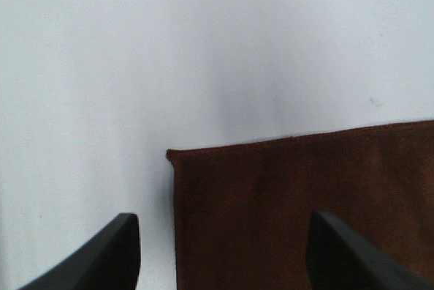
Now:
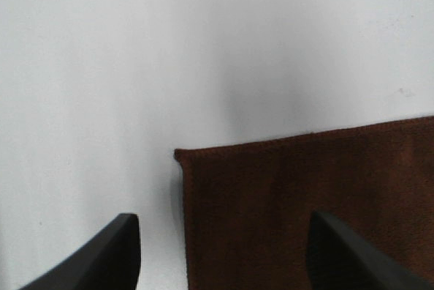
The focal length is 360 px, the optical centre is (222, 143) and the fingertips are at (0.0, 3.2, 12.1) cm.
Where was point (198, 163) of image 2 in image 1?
[188, 163]
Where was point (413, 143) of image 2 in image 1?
[380, 147]
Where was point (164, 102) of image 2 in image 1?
[159, 105]
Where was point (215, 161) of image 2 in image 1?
[203, 161]
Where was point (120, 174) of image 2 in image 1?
[117, 173]
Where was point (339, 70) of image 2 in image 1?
[317, 81]
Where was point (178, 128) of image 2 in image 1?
[171, 130]
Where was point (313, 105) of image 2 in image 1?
[293, 111]
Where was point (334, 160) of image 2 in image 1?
[311, 162]
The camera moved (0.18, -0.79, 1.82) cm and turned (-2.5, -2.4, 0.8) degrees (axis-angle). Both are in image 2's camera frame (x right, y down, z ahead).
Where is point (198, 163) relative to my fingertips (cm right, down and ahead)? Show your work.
Same point in image 1: (188, 163)
Lens distortion: small
With the camera's turn undone = (188, 163) rotated by (2.5, 2.4, -0.8) degrees = (203, 148)
Parallax in y = 148 − 163 = -15 px
Pixels from centre = 148 − 143 = 5 px
Depth = (focal length × move down − pixels from centre × move ahead) ÷ parallax = (360 × (-0.79) − 5 × 1.82) ÷ (-15) = (-284.4 − 9.1) ÷ (-15) = -293.5 ÷ (-15) = 19.6 cm
Right of the camera = (x − centre x) × depth ÷ focal length = (198 − 222) × 19.6 ÷ 360 = -1.3 cm
Down from the camera = (y − centre y) × depth ÷ focal length = (163 − 143) × 19.6 ÷ 360 = 1.1 cm
From the fingertips = (right, down, depth) − fingertips = (-1.3, 1.1, 19.6) − (0.0, 3.2, 12.1) = (-1.3, -2.1, 7.5) cm
Between the fingers? no
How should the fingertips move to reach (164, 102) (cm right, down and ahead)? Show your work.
Same point in image 1: (159, 105)
Lens distortion: small, but the parallax is too slight for a reliable depth
Depth by eye ≈ 19.3 cm
Right of the camera = (x − centre x) × depth ÷ focal length = (164 − 222) × 19.3 ÷ 360 = -3.1 cm
Down from the camera = (y − centre y) × depth ÷ focal length = (102 − 143) × 19.3 ÷ 360 = -2.2 cm
From the fingertips = (right, down, depth) − fingertips = (-3.1, -2.2, 19.3) − (0.0, 3.2, 12.1) = (-3.1, -5.4, 7.2) cm
Between the fingers? no
